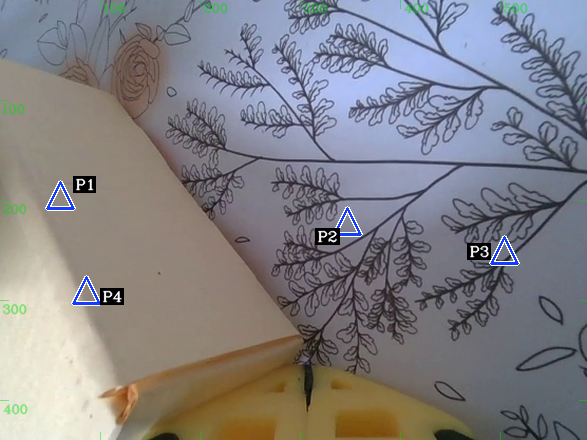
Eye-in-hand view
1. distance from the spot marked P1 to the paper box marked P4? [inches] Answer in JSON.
{"answer_in": 1.0}
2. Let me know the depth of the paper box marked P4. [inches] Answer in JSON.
{"answer_in": 2.7}
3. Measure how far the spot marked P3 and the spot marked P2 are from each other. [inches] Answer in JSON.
{"answer_in": 1.2}
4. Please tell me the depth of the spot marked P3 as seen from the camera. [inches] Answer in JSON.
{"answer_in": 2.8}
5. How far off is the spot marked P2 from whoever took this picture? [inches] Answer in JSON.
{"answer_in": 3.5}
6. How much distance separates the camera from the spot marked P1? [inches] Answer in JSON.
{"answer_in": 3.2}
